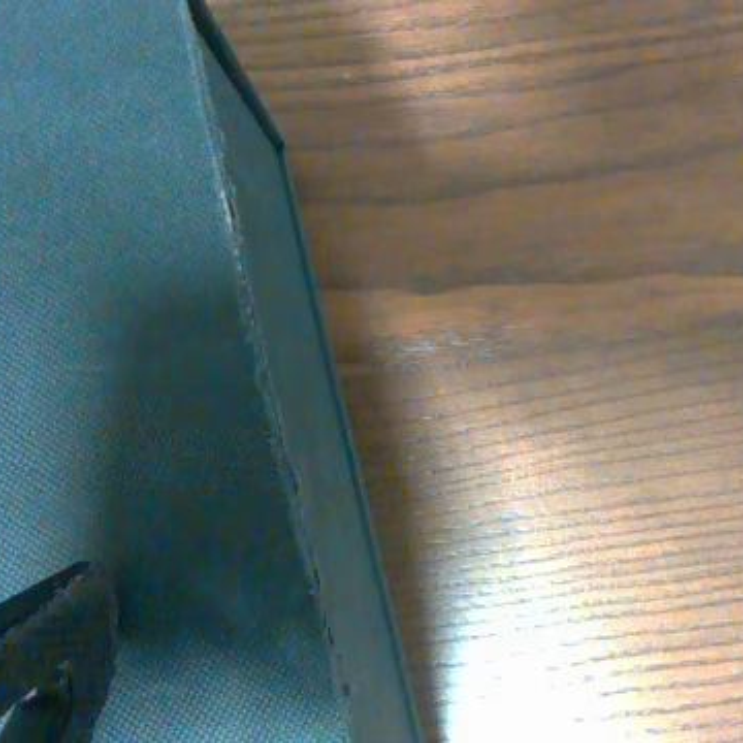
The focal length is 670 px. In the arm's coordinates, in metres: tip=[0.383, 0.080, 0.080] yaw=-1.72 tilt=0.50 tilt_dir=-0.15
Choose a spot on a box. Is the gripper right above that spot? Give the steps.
Box: at (56, 391)
Spot straight below the gripper: (429, 517)
Offset right in the picture: about -0.064 m
Offset up in the picture: about 0.032 m
Picture right, in the arm's axes = (cos(yaw), sin(yaw)) = (cos(-1.72), sin(-1.72)) = (-0.149, -0.989)
Picture up, in the arm's axes = (-sin(yaw), cos(yaw)) = (0.989, -0.149)
Move = offset right * picture right + offset up * picture up = -0.064 * (-0.149, -0.989) + 0.032 * (0.989, -0.149) = (0.041, 0.059) m
Target = tip + move = (0.383, 0.080) + (0.041, 0.059) = (0.424, 0.139) m
Distance to move = sqrt(0.041^2 + 0.059^2) = 0.072 m
Lined up (within 0.02 m)? 0.072 >= 0.02, so no
